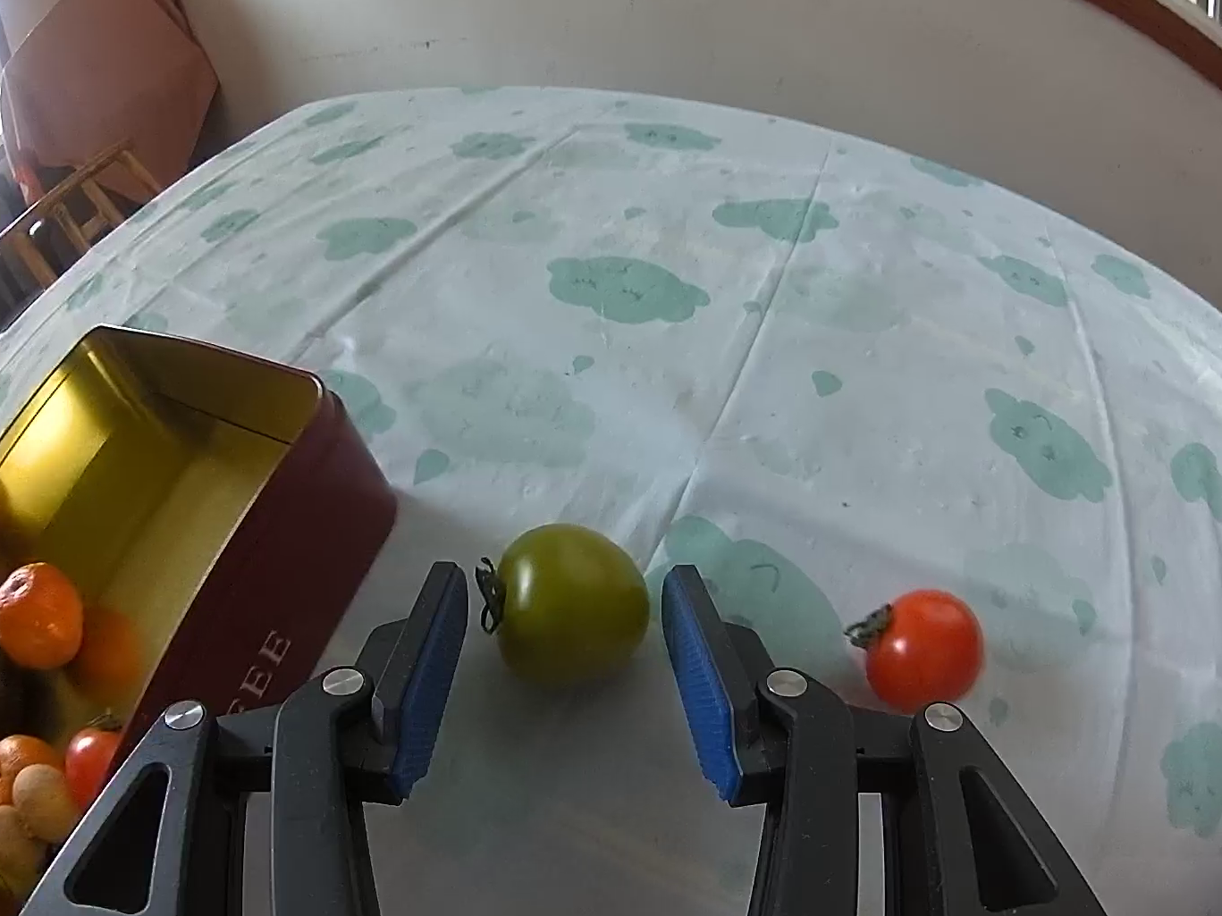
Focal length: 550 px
Prompt: Teleop here, how wide is the green tomato at column 566, row 596 so I can set the jaws?
Response: 34 millimetres

Prompt: please estimate depth for the tray at column 208, row 496
Response: 174 millimetres

